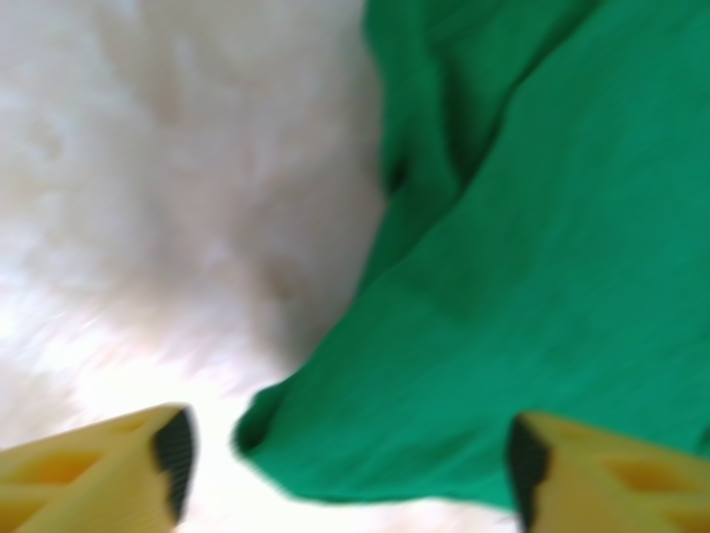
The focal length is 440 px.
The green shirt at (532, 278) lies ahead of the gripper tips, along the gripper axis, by 5.3 centimetres.
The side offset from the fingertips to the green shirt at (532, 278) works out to 5.7 centimetres right.
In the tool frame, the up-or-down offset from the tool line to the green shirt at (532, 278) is 1.0 centimetres up.
